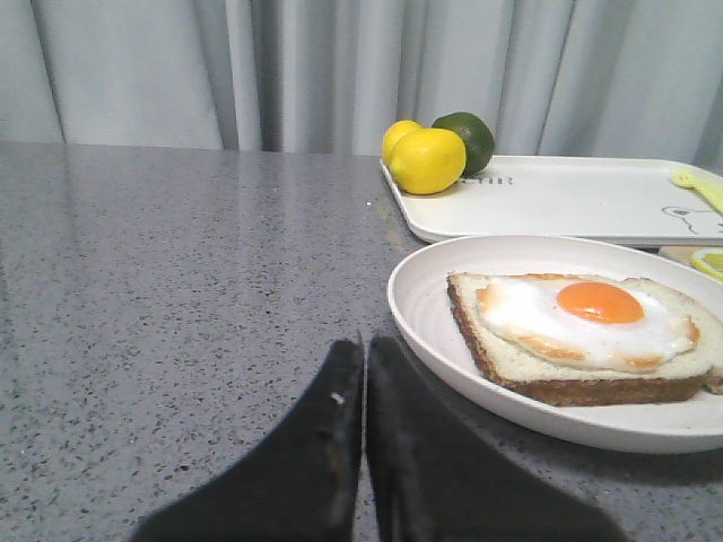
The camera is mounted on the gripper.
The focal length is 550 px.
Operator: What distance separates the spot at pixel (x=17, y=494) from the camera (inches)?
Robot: 7.7
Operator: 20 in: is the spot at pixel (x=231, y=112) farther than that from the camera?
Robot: yep
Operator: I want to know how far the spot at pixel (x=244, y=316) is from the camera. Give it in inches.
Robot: 12.3
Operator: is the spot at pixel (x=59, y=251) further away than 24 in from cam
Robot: nope
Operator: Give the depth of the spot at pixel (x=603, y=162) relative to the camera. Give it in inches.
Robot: 26.6
